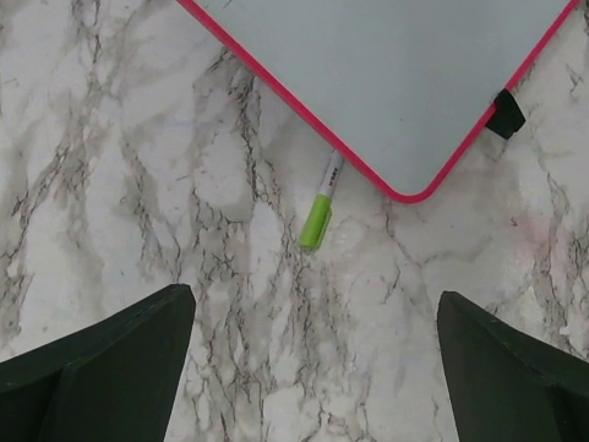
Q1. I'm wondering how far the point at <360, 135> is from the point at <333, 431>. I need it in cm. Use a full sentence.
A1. The real-world distance between the point at <333, 431> and the point at <360, 135> is approximately 20.0 centimetres.

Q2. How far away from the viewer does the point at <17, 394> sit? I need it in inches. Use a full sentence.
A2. The distance between the lens and the point at <17, 394> is 2.8 inches.

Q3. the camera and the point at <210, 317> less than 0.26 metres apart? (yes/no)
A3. No

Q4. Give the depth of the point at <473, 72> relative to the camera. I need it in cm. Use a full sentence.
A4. In camera coordinates, the point at <473, 72> has a depth of 33.6 centimetres.

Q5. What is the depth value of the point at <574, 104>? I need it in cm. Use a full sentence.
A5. The camera is separated from the point at <574, 104> by 36.0 centimetres.

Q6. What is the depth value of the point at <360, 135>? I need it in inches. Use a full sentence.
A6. The point at <360, 135> is at a depth of 12.5 inches.

